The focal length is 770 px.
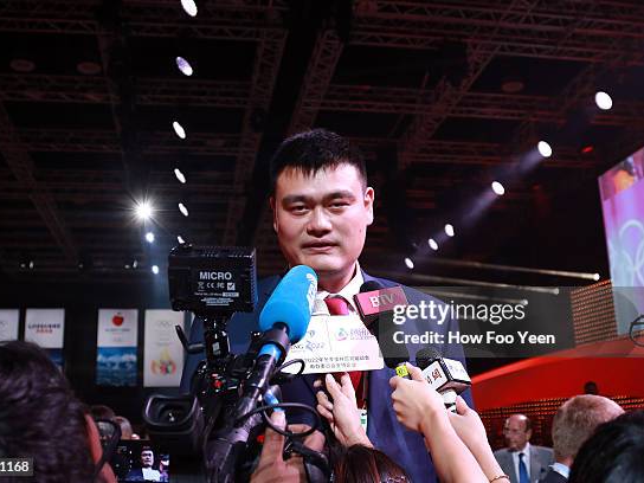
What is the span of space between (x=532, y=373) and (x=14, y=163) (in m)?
7.53

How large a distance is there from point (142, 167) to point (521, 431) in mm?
5933

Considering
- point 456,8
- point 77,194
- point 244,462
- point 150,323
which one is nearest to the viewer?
point 244,462

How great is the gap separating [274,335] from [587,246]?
31.4 ft

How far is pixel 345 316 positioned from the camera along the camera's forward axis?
158 centimetres

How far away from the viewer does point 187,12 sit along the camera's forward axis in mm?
6734

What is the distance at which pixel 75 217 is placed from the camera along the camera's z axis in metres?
12.6

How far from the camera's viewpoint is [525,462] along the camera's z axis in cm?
619

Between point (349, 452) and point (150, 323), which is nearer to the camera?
point (349, 452)

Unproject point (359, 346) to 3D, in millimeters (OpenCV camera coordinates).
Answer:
(75, 211, 1552)

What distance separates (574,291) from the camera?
6.82 ft

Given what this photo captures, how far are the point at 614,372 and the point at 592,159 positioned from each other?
7204mm

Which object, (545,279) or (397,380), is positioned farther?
(545,279)

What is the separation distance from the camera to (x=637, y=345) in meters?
2.25

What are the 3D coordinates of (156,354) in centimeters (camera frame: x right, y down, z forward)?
(-320, 219, 1491)

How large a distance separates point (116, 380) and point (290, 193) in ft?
45.7

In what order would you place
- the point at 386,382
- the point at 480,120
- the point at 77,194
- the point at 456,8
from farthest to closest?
the point at 77,194
the point at 480,120
the point at 456,8
the point at 386,382

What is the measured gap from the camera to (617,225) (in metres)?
8.06

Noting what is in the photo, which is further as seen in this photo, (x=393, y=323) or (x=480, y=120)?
(x=480, y=120)

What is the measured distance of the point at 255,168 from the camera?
10.2 metres

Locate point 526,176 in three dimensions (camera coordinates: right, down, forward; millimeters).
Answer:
(2796, -883, 10585)

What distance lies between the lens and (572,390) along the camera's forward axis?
6.58 meters

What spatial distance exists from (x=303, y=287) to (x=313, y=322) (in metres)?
0.36
